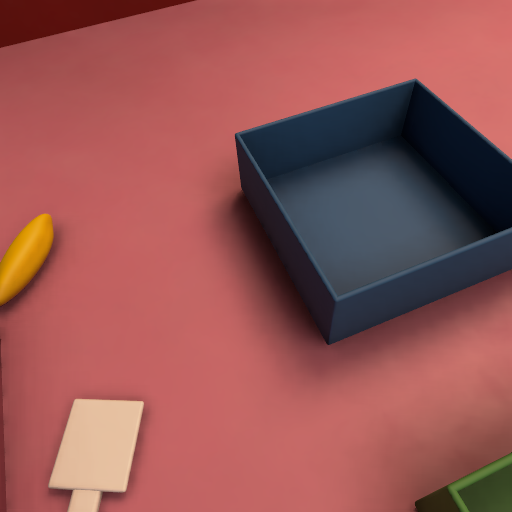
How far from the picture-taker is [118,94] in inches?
15.67

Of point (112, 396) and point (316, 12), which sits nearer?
point (112, 396)

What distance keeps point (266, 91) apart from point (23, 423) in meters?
0.32

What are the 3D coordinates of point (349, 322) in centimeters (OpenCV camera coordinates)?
(4.9, 3.5, 22.2)

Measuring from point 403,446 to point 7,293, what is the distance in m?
0.24

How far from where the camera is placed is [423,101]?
296 millimetres

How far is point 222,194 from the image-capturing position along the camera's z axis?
0.31 m

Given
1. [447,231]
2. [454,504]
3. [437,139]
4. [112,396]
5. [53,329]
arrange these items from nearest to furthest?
[454,504] < [112,396] < [53,329] < [447,231] < [437,139]

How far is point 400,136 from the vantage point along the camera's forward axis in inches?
13.12

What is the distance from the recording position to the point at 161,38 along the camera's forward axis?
456mm

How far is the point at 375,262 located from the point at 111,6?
2.781 ft

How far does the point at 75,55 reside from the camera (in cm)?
44.6

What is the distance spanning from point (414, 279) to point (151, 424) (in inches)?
6.03

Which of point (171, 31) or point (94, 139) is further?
point (171, 31)

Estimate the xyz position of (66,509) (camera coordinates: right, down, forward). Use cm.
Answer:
(-8.9, 11.8, 19.7)

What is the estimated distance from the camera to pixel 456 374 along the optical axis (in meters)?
0.22

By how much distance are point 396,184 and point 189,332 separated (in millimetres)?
178

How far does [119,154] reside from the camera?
0.35 meters

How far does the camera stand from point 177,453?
20.9 cm

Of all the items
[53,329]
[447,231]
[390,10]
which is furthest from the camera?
[390,10]

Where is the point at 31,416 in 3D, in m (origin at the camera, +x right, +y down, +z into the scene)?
(-0.119, 0.085, 0.224)

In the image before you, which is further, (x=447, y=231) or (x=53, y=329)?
(x=447, y=231)

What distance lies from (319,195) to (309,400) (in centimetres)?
14.5
